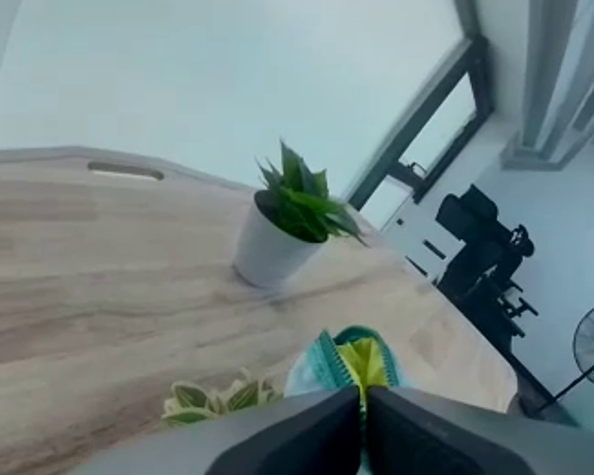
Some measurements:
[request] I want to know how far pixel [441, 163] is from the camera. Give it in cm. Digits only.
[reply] 204.0
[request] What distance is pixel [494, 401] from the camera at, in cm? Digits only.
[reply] 40.4
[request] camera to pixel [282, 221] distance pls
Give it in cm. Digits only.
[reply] 33.4
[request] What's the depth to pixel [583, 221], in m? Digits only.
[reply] 1.877
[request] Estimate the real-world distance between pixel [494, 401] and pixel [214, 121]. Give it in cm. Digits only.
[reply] 104.3
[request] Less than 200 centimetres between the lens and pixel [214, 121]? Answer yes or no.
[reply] Yes
